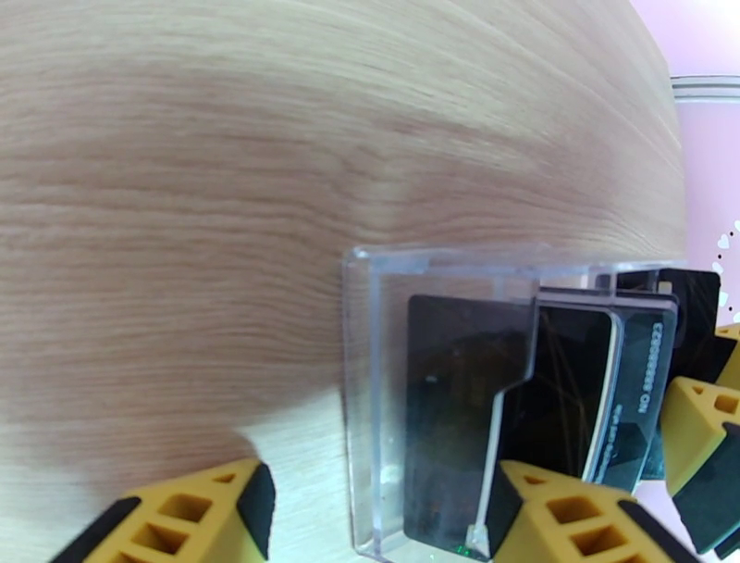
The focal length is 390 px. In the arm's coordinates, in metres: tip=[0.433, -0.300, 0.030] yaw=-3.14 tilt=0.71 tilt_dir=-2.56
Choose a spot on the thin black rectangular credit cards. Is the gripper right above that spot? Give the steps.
Thin black rectangular credit cards: pixel (453, 389)
Where the gripper would land: (340, 449)
Error right in the picture: about 0.020 m
Error up in the picture: about 0.022 m
Picture right, in the arm's axes = (cos(yaw), sin(yaw)) = (cos(-3.14), sin(-3.14)) = (-1.000, -0.002)
Picture up, in the arm's axes = (-sin(yaw), cos(yaw)) = (0.002, -1.000)
Move = error right * picture right + error up * picture up = 0.020 * (-1.000, -0.002) + 0.022 * (0.002, -1.000) = (-0.020, -0.022) m
Target = tip + move = (0.433, -0.300) + (-0.020, -0.022) = (0.413, -0.322) m
Length of the move = sqrt((-0.020)^2 + (-0.022)^2) = 0.030 m
Lined up (within 0.02 m)? 0.030 >= 0.02, so no
